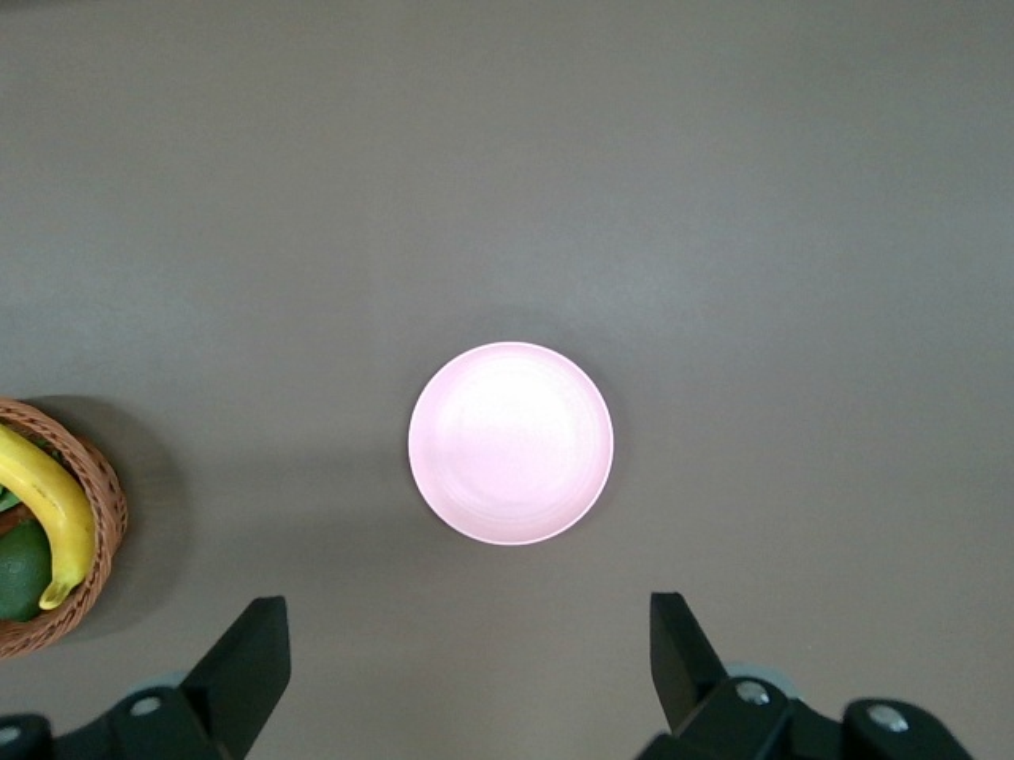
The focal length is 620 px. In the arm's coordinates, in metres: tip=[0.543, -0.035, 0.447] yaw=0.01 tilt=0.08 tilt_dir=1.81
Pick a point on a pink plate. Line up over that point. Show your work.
Pink plate: pixel (510, 445)
Going straight down, the gripper lands at: (504, 427)
Error right in the picture ≈ 0.006 m
Error up in the picture ≈ -0.018 m
Picture right, in the arm's axes = (cos(yaw), sin(yaw)) = (cos(0.01), sin(0.01)) = (1.000, 0.010)
Picture up, in the arm's axes = (-sin(yaw), cos(yaw)) = (-0.010, 1.000)
Move = error right × picture right + error up × picture up = 0.006 × (1.000, 0.010) + (-0.018) × (-0.010, 1.000) = (0.006, -0.018) m
Target = tip + move = (0.543, -0.035) + (0.006, -0.018) = (0.549, -0.053) m
Distance to move = √(0.006² + (-0.018)²) = 0.019 m
Lined up already (within 0.02 m)? 0.019 < 0.02, so yes
